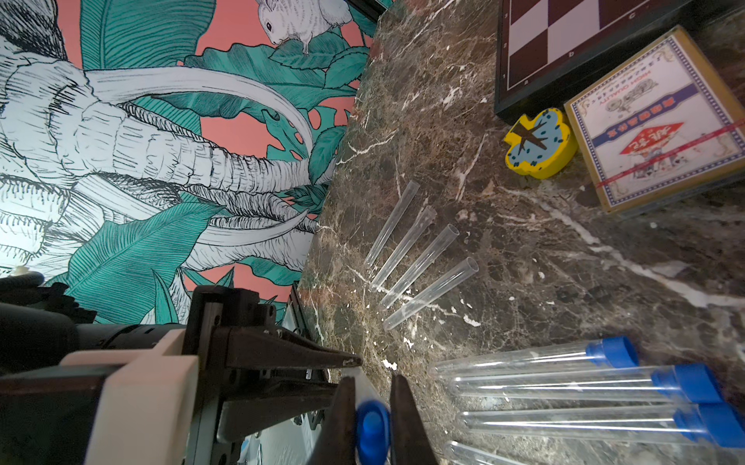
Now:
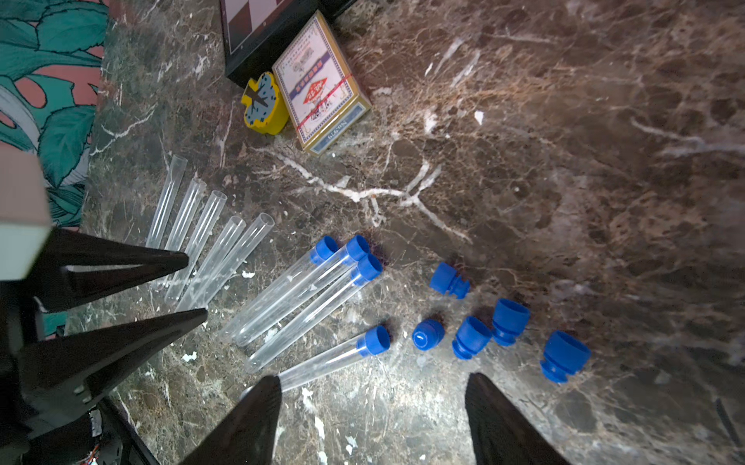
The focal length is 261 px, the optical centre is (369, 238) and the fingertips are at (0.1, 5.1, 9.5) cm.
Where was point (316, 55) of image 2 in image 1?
[662, 90]
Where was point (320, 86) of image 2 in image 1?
[663, 133]
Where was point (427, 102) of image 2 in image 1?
out of view
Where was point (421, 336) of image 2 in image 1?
out of view
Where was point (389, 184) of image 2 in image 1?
out of view
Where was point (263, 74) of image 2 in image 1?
[545, 111]
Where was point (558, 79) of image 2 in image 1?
out of view
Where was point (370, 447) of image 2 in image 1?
out of view
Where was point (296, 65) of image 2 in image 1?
[614, 103]
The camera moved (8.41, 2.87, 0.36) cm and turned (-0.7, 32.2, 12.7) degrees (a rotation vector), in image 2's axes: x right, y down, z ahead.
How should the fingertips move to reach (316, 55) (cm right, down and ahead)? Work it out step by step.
Match in image 1: (662, 90)
Lens distortion: small
Corrected for the turn = (662, 90) rotated by (0.7, -32.2, -12.7) degrees = (421, 99)
Shift in x = 421 − 316 = 105 px
Pixels from centre = 421 − 369 = 52 px
Depth = (focal length × move right − pixels from centre × move ahead) ÷ shift = (261 × 8.41 − 52 × 0.36) ÷ 105 = (2195.01 − 18.72) ÷ 105 = 2176.29 ÷ 105 = 20.7 cm
Right of the camera ≈ -4.2 cm
Down from the camera ≈ -13.6 cm
From the fingertips = (right, down, depth) − fingertips = (-4.2, -13.6, 20.7) − (0.1, 5.1, 9.5) = (-4.3, -18.7, 11.2) cm
Between the fingers? no
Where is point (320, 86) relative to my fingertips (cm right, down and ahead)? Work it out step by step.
Match in image 1: (663, 133)
Lens distortion: small
Corrected for the turn = (663, 133) rotated by (0.7, -32.2, -12.7) degrees = (427, 130)
Shift in x = 427 − 320 = 107 px
Pixels from centre = 427 − 369 = 58 px
Depth = (focal length × move right − pixels from centre × move ahead) ÷ shift = (261 × 8.41 − 58 × 0.36) ÷ 107 = (2195.01 − 20.88) ÷ 107 = 2174.13 ÷ 107 = 20.3 cm
Right of the camera ≈ -3.8 cm
Down from the camera ≈ -11.1 cm
From the fingertips = (right, down, depth) − fingertips = (-3.8, -11.1, 20.3) − (0.1, 5.1, 9.5) = (-3.9, -16.2, 10.8) cm
Between the fingers? no
